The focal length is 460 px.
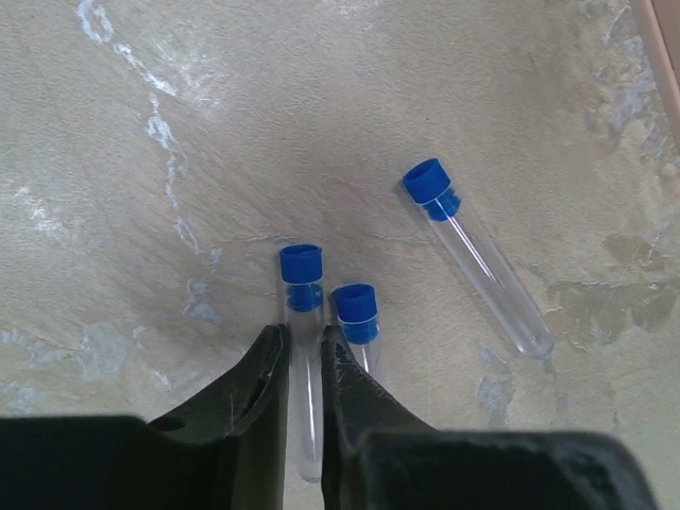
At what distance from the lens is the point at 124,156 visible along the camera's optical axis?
0.13m

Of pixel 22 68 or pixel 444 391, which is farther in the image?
pixel 444 391

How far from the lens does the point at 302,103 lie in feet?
0.44

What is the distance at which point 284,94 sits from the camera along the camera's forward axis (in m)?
0.13

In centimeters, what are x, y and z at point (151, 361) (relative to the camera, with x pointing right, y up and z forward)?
(-6.1, -3.5, 14.6)

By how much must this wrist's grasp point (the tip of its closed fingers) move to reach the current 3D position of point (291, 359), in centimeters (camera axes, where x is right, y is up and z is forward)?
(-0.6, -0.9, 0.6)

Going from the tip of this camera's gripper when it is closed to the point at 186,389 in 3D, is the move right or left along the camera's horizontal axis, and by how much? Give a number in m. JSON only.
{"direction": "left", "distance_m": 0.041}

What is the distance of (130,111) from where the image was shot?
0.416 feet

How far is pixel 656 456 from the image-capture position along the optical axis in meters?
0.20

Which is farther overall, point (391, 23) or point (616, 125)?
point (616, 125)

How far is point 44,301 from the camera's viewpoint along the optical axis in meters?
0.14

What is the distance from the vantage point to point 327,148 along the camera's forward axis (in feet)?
0.46

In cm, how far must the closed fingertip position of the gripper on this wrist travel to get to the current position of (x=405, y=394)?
4.7

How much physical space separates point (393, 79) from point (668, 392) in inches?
6.83

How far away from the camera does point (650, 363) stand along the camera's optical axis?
18.6 centimetres

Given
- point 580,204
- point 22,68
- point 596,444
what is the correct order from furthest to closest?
point 580,204 → point 22,68 → point 596,444

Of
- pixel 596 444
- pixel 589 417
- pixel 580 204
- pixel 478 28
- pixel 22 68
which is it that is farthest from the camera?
pixel 589 417

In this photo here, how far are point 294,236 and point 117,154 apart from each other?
57 mm

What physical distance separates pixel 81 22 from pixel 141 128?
0.098 ft

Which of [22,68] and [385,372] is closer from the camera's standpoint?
[22,68]

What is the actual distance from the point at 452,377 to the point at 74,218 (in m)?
0.14

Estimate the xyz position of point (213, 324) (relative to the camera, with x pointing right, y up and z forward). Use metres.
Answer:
(-0.041, -0.023, 0.147)

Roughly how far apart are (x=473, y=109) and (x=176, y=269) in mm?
106

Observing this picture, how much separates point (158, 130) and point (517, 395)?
158mm

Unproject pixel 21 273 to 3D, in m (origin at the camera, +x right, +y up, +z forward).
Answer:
(-0.094, -0.005, 0.132)

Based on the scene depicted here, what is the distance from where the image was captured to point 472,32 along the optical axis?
0.14 m

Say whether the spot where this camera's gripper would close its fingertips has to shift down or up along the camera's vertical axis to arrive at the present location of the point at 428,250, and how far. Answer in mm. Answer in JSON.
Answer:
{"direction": "up", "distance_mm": 28}
